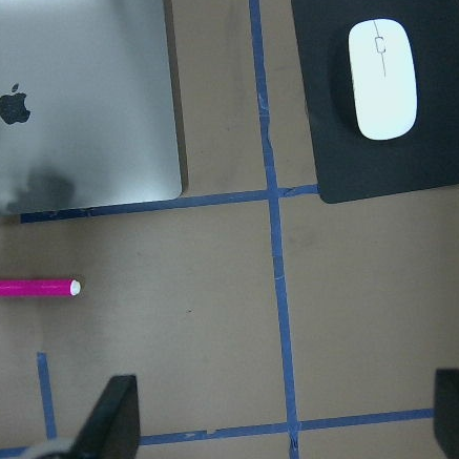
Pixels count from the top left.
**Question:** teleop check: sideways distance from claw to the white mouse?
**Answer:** I'd say 0.112 meters right.

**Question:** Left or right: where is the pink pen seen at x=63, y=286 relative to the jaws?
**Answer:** Left.

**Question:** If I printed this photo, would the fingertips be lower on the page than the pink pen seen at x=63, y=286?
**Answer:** Yes.

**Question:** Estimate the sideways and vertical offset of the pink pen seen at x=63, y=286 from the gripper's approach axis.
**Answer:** Move the gripper 0.189 meters left and 0.053 meters down.

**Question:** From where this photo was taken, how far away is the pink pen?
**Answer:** About 0.471 meters.

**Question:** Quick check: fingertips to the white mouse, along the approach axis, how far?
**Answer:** The white mouse is 0.313 meters ahead.

